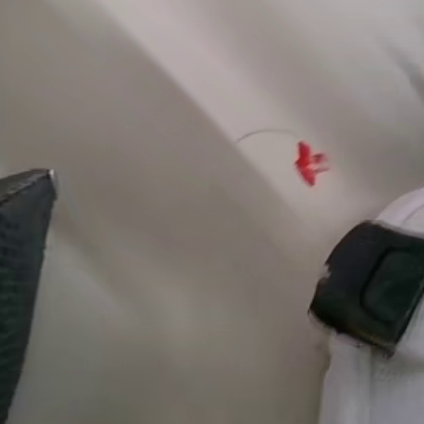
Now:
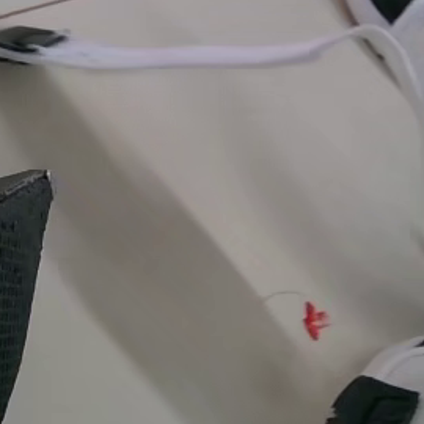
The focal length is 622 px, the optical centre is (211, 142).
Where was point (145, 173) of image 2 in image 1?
out of view
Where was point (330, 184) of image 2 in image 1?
[329, 17]
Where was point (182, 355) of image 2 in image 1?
[126, 201]
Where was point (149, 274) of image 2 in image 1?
[81, 102]
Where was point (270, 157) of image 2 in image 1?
out of view
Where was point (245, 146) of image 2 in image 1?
out of view
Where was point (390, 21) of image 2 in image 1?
out of view
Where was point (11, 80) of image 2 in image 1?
out of view
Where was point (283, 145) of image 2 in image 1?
out of view
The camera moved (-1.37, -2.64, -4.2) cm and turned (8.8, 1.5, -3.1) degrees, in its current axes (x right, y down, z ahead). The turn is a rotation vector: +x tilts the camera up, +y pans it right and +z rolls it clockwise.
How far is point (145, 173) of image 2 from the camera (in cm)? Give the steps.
Match in image 1: out of view, so can't triangulate
Depth ≈ 19.4 cm
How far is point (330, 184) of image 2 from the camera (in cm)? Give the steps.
Match in image 1: (329, 17)
Lens distortion: small
With the camera's turn undone = (329, 17) rotated by (-8.8, -1.5, 3.1) degrees = (314, 120)
Shift in y = 120 − 184 = -64 px
Pixels from centre = 120 − 142 = -22 px
Depth = (focal length × move down − pixels from centre × move ahead) / shift = (622 × (-2.64) − (-22) × (-4.2)) / (-64) = (-1642.08 − 92.4) / (-64) = -1734.48 / (-64) = 27.1 cm
